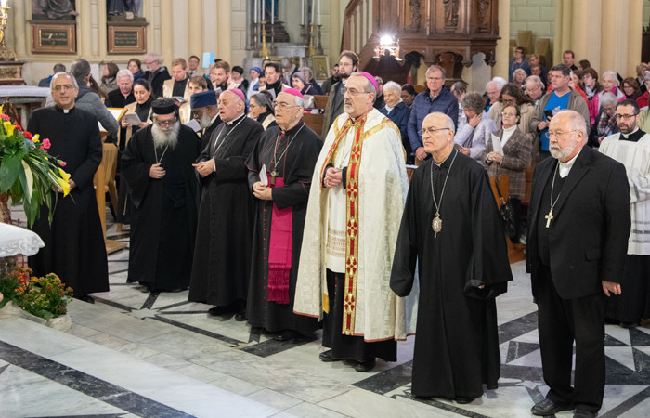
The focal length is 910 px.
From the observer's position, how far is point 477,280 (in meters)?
4.98

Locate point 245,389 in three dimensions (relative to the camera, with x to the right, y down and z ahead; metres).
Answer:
(-0.46, 1.04, 5.23)

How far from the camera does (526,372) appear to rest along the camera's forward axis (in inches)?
224

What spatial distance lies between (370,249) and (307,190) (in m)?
0.87

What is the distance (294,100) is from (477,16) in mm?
6295

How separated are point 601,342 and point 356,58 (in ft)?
15.1

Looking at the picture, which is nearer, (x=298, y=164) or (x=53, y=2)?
(x=298, y=164)

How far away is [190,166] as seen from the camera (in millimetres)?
7934

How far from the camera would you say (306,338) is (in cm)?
651

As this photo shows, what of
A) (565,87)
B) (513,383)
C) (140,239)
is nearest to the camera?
(513,383)

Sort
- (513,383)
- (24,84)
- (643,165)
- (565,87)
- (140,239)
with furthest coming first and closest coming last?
1. (24,84)
2. (565,87)
3. (140,239)
4. (643,165)
5. (513,383)

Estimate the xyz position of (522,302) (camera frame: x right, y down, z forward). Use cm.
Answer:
(160, 76, 741)

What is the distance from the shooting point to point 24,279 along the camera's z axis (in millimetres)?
6336

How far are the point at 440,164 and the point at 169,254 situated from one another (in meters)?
3.39

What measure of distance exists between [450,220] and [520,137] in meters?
3.48

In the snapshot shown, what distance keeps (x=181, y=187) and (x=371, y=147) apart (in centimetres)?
266

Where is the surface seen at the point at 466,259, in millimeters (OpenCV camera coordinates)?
(796, 285, 5133)

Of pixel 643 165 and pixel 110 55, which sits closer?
pixel 643 165

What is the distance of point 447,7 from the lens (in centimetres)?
1198

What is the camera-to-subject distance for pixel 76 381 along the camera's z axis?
180 inches

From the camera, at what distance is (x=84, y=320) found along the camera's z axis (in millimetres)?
6926

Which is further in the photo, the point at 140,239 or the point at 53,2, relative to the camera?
the point at 53,2

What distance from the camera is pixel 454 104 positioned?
9070 mm
